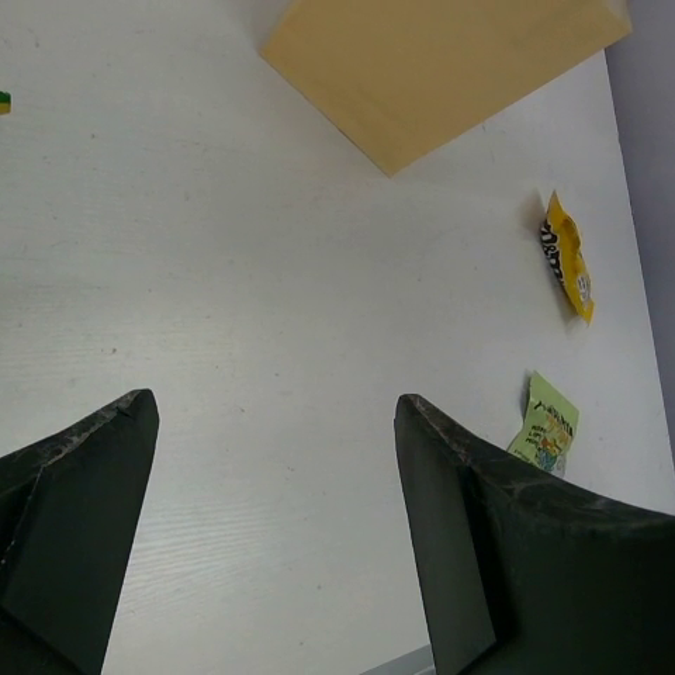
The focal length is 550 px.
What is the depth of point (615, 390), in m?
0.624
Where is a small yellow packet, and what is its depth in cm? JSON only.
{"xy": [561, 245], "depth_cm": 56.9}
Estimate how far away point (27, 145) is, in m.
0.329
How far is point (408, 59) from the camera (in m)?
0.372
